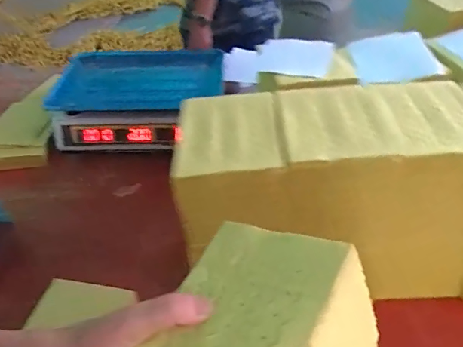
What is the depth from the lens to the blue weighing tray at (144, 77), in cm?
84.6
